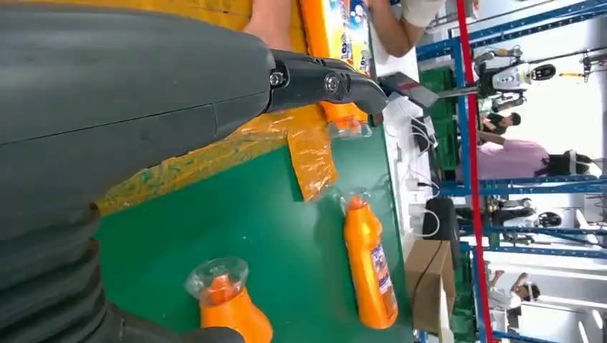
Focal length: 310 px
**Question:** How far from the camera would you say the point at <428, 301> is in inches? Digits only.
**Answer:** 34.3

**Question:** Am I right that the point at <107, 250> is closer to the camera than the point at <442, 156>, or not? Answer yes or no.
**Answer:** yes

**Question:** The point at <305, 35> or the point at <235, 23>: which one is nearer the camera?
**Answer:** point at <235, 23>

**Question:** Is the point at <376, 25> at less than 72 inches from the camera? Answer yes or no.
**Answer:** yes

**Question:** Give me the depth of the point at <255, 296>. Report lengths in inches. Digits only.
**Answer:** 15.7

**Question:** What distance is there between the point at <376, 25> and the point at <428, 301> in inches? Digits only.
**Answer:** 30.9

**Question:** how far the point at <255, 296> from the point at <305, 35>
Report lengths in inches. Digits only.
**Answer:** 15.5

